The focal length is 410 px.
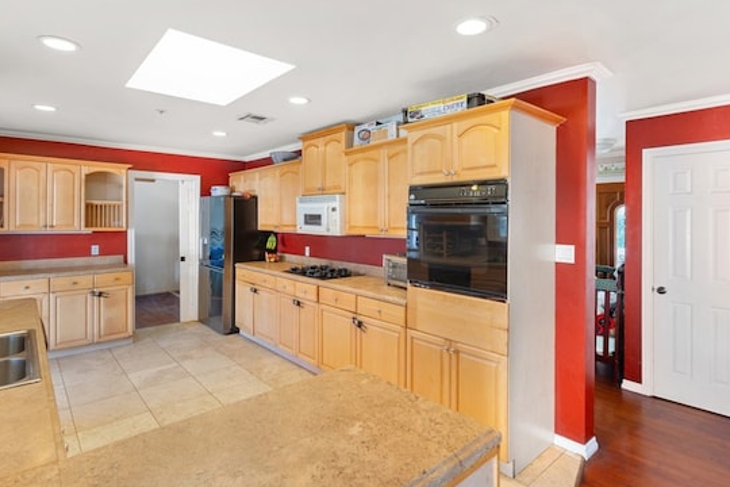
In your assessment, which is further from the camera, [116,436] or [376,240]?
[376,240]

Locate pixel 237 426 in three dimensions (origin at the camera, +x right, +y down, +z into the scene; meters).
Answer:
(-0.32, 0.46, 1.04)

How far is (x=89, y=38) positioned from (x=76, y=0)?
0.41 metres

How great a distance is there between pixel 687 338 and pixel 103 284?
5511 millimetres

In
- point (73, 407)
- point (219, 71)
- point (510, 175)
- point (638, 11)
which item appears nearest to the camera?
point (638, 11)

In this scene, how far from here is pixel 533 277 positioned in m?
2.45

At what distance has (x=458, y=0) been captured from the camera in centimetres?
168

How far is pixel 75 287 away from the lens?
4.19 m

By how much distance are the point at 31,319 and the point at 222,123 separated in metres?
2.30

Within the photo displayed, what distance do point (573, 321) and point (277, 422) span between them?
2.13 m

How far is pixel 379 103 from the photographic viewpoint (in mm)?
3214

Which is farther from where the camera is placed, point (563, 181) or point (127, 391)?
point (127, 391)

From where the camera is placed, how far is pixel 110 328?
4.42m

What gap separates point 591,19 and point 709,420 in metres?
3.05

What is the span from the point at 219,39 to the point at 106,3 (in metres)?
0.51

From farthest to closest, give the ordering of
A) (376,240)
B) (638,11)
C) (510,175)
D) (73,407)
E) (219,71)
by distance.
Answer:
(376,240) → (73,407) → (219,71) → (510,175) → (638,11)

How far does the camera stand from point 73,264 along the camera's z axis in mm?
4647

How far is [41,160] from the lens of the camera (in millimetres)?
4145

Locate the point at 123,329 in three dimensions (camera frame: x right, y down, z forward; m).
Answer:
(-2.69, 0.95, 4.51)

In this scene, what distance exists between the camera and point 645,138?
3.45 metres

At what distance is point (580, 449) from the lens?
258 centimetres

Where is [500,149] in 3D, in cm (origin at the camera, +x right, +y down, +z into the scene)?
(75, -52, 225)
